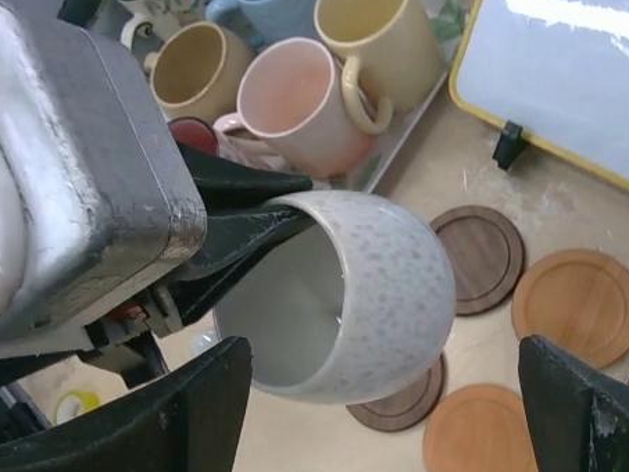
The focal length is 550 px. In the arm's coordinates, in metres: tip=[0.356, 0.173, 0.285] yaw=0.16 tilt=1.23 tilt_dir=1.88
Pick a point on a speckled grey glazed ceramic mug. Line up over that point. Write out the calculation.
Speckled grey glazed ceramic mug: pixel (346, 308)
Where the gripper would land: (384, 345)
Gap right in the image ≈ -0.029 m
Gap up in the image ≈ 0.022 m
Image right, in the arm's axes = (cos(yaw), sin(yaw)) = (cos(0.16), sin(0.16)) = (0.987, 0.159)
Image up, in the arm's axes = (-sin(yaw), cos(yaw)) = (-0.159, 0.987)
Move = gap right × image right + gap up × image up = -0.029 × (0.987, 0.159) + 0.022 × (-0.159, 0.987) = (-0.032, 0.017) m
New position = tip + move = (0.356, 0.173) + (-0.032, 0.017) = (0.324, 0.190) m
Length of the move = √((-0.032)² + 0.017²) = 0.036 m
Lined up to begin with (within 0.02 m)? 0.036 ≥ 0.02, so no
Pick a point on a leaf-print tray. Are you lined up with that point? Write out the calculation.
Leaf-print tray: pixel (449, 13)
Where the gripper would land: (384, 345)
Gap right in the image ≈ -0.043 m (as if seen from straight overhead; perspective puts the point's pixel right of the landing spot)
Gap up in the image ≈ 0.354 m
Image right, in the arm's axes = (cos(yaw), sin(yaw)) = (cos(0.16), sin(0.16)) = (0.987, 0.159)
Image up, in the arm's axes = (-sin(yaw), cos(yaw)) = (-0.159, 0.987)
Move = gap right × image right + gap up × image up = -0.043 × (0.987, 0.159) + 0.354 × (-0.159, 0.987) = (-0.099, 0.343) m
New position = tip + move = (0.356, 0.173) + (-0.099, 0.343) = (0.257, 0.516) m
Length of the move = √((-0.099)² + 0.343²) = 0.357 m
Lined up (within 0.02 m)? 0.357 ≥ 0.02, so no
